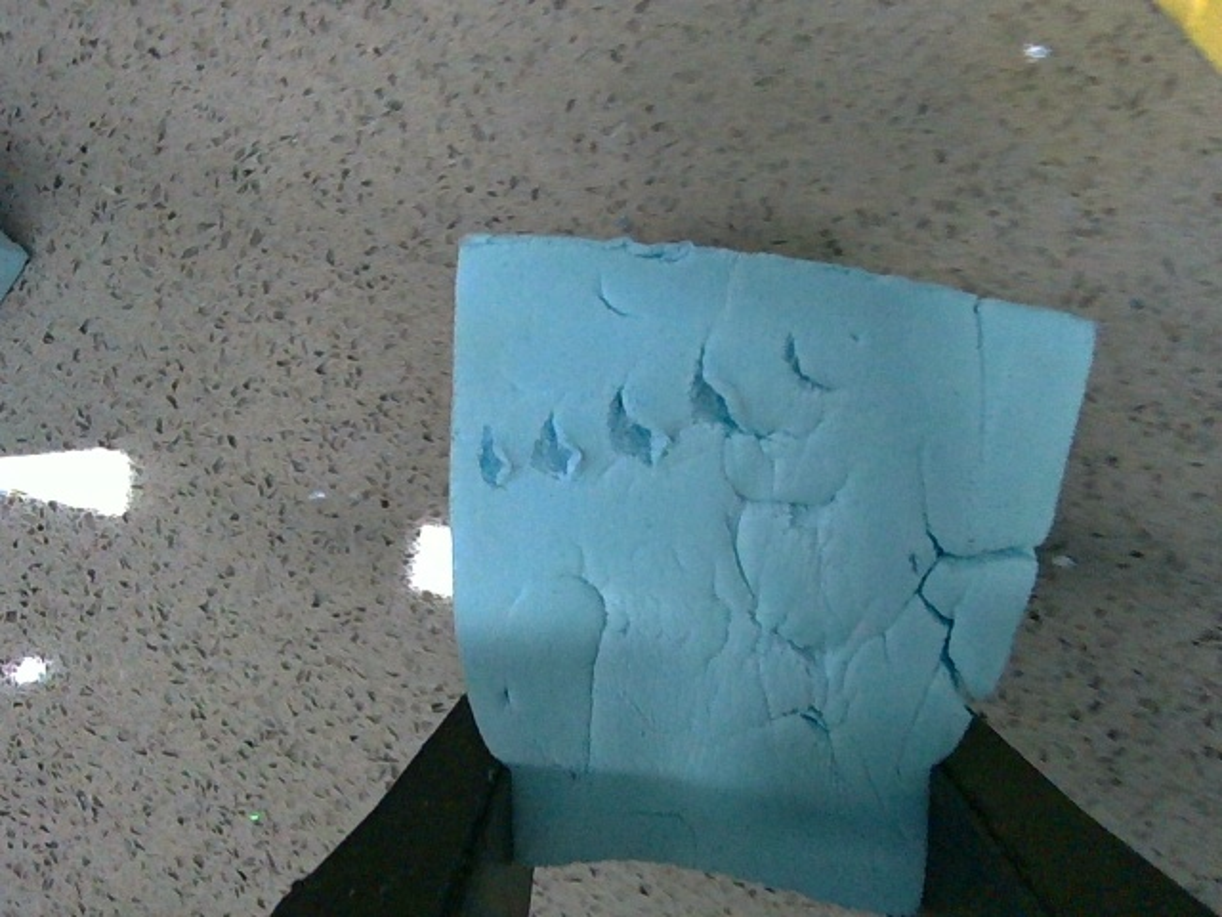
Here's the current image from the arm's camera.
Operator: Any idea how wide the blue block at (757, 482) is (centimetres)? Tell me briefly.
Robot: Approximately 5.3 cm.
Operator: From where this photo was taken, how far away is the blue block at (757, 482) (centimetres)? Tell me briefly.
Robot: The camera is 6.8 cm from the blue block at (757, 482).
